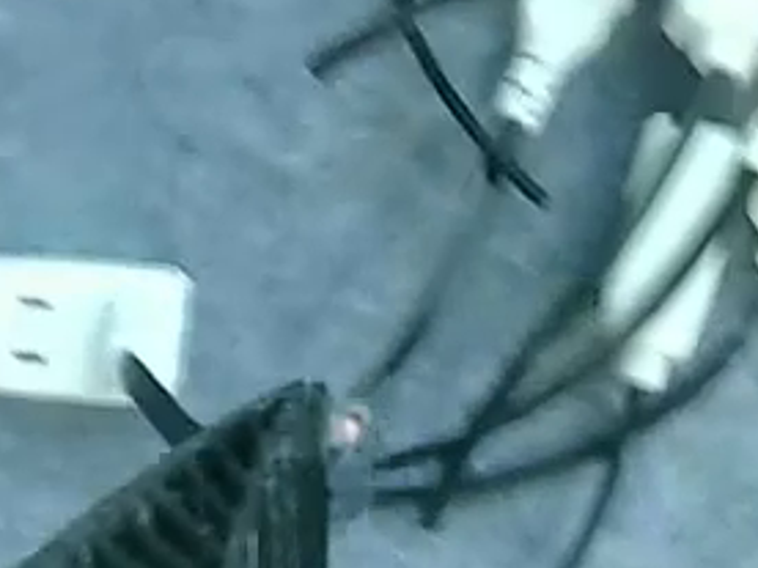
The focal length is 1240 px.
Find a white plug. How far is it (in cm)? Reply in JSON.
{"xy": [45, 330], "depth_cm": 27.1}
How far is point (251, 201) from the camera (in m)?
0.288
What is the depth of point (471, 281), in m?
0.285
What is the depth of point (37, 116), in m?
0.290
